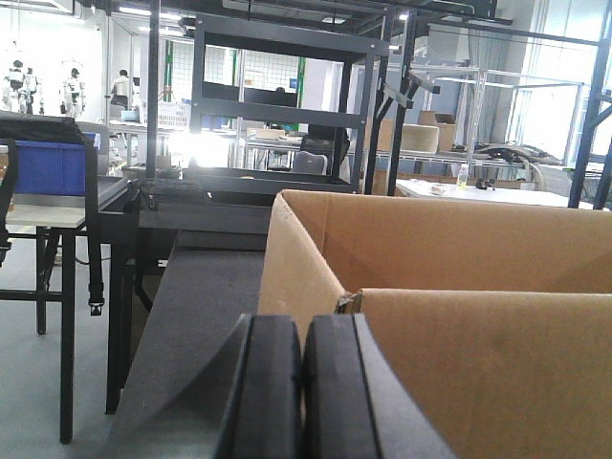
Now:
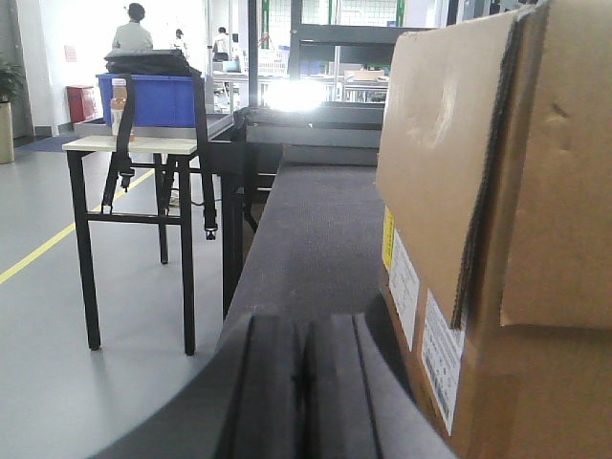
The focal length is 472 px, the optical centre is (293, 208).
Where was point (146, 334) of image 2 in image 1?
[15, 420]
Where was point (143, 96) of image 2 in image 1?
[28, 162]
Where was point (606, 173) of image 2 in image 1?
hidden
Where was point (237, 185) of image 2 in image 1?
[128, 256]
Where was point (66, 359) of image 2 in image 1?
out of view
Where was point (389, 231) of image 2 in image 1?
hidden
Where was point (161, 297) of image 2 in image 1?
[34, 375]
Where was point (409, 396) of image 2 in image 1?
out of view
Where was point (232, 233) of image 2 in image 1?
[121, 307]
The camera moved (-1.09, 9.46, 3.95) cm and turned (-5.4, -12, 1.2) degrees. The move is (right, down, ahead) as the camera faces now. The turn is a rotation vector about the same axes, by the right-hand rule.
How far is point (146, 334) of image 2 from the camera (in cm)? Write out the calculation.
Same point in image 1: (15, 420)
Lens distortion: small
With the camera's turn undone = (15, 420) rotated by (5.4, 12, -1.2) degrees = (145, 357)
Shift in y = 357 - 334 = 23 px
Pixels from centre = 357 - 208 = 149 px
Depth = (focal length * move down - pixels from centre * move ahead) / shift = (472 * 9.46 - 149 * 3.95) / 23 = (4465.12 - 588.55) / 23 = 3876.57 / 23 = 168.5 cm
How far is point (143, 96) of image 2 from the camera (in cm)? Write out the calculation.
Same point in image 1: (28, 162)
Lens distortion: small
With the camera's turn undone = (28, 162) rotated by (5.4, 12, -1.2) degrees = (142, 127)
Shift in y = 127 - 96 = 31 px
Pixels from centre = 127 - 208 = -81 px
Depth = (focal length * move down - pixels from centre * move ahead) / shift = (472 * 9.46 - (-81) * 3.95) / 31 = (4465.12 - (-319.95)) / 31 = 4785.07 / 31 = 154.4 cm
